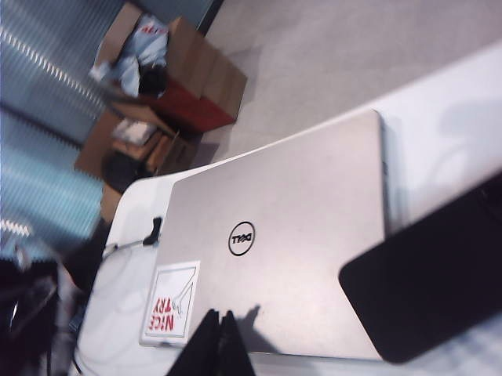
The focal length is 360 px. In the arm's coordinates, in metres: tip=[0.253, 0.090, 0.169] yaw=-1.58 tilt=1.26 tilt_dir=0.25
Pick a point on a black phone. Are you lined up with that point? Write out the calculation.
Black phone: at (427, 283)
Spot straight below the gripper: below the picture
Error right in the picture ≈ 0.008 m
Error up in the picture ≈ 0.068 m
Picture right, in the arm's axes = (cos(yaw), sin(yaw)) = (cos(-1.58), sin(-1.58)) = (-0.009, -1.000)
Picture up, in the arm's axes = (-sin(yaw), cos(yaw)) = (1.000, -0.009)
Move = error right × picture right + error up × picture up = 0.008 × (-0.009, -1.000) + 0.068 × (1.000, -0.009) = (0.068, -0.009) m
Goal = tip + move = (0.253, 0.090) + (0.068, -0.009) = (0.321, 0.081) m
Distance to move = √(0.068² + (-0.009)²) = 0.069 m
Lined up (within 0.02 m)? 0.069 ≥ 0.02, so no
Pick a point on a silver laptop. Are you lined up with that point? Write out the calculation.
Silver laptop: at (272, 219)
Spot straight below the gripper: below the picture
Error right in the picture ≈ -0.128 m
Error up in the picture ≈ 0.168 m
Picture right, in the arm's axes = (cos(yaw), sin(yaw)) = (cos(-1.58), sin(-1.58)) = (-0.009, -1.000)
Picture up, in the arm's axes = (-sin(yaw), cos(yaw)) = (1.000, -0.009)
Move = error right × picture right + error up × picture up = -0.128 × (-0.009, -1.000) + 0.168 × (1.000, -0.009) = (0.169, 0.126) m
Goal = tip + move = (0.253, 0.090) + (0.169, 0.126) = (0.422, 0.216) m
Distance to move = √(0.169² + 0.126²) = 0.211 m
Lined up (within 0.02 m)? 0.211 ≥ 0.02, so no
